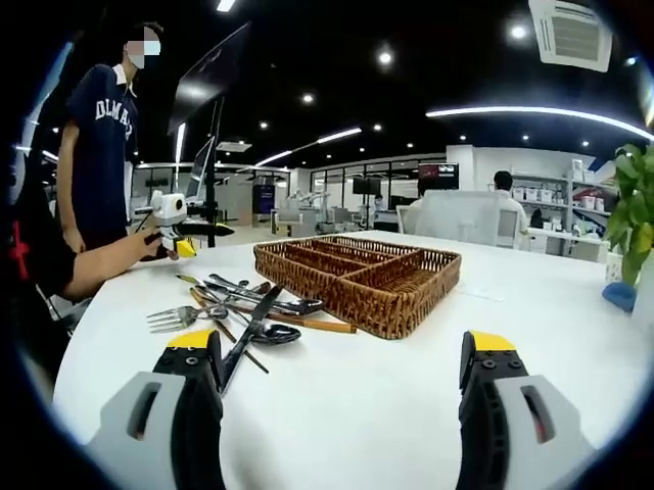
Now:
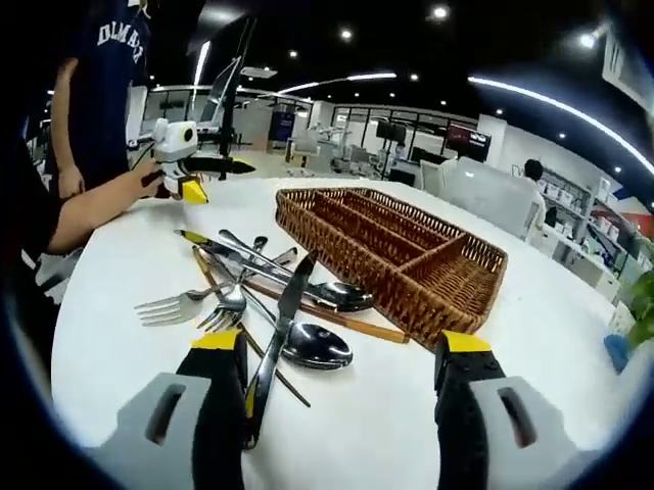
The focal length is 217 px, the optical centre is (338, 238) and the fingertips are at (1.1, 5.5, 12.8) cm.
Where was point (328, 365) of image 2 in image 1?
[282, 341]
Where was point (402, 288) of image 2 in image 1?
[343, 289]
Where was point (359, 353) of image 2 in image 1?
[312, 340]
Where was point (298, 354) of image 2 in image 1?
[263, 339]
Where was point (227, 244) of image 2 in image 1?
[216, 282]
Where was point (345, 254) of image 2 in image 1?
[304, 278]
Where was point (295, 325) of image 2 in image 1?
[264, 325]
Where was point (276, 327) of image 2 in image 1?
[248, 325]
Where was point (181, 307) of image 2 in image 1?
[181, 319]
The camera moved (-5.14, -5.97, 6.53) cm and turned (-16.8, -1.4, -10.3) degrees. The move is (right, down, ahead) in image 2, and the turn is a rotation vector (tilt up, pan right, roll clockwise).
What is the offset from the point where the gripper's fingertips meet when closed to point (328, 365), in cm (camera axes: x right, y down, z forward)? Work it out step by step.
Same point in image 1: (282, 341)
Lens distortion: large, but it mostly cancels out here
Without the rotation = (282, 341) rotated by (16.8, 1.4, 10.3) degrees = (281, 261)
Shift in y = 261 − 365 = -104 px
Pixels from centre = 261 − 238 = 23 px
Depth = (focal length × move down − pixels from centre × move ahead) / shift = (217 × (-5.97) − 23 × 6.53) / (-104) = (-1295.49 − 150.19) / (-104) = -1445.68 / (-104) = 13.9 cm
Right of the camera ≈ -0.7 cm
Down from the camera ≈ 9.4 cm
From the fingertips = (right, down, depth) − fingertips = (-0.7, 9.4, 13.9) − (1.1, 5.5, 12.8) = (-1.8, 3.9, 1.1) cm
Between the fingers? no
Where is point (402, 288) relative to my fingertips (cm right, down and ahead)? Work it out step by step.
Same point in image 1: (343, 289)
Lens distortion: small
Without the rotation = (343, 289) rotated by (16.8, 1.4, 10.3) degrees = (345, 225)
Shift in y = 225 − 288 = -63 px
Pixels from centre = 225 − 238 = -13 px
Depth = (focal length × move down − pixels from centre × move ahead) / shift = (217 × (-5.97) − (-13) × 6.53) / (-63) = (-1295.49 − (-84.89)) / (-63) = -1210.6 / (-63) = 19.2 cm
Right of the camera ≈ 5.9 cm
Down from the camera ≈ 4.7 cm
From the fingertips = (right, down, depth) − fingertips = (5.9, 4.7, 19.2) − (1.1, 5.5, 12.8) = (4.8, -0.8, 6.4) cm
Between the fingers? no
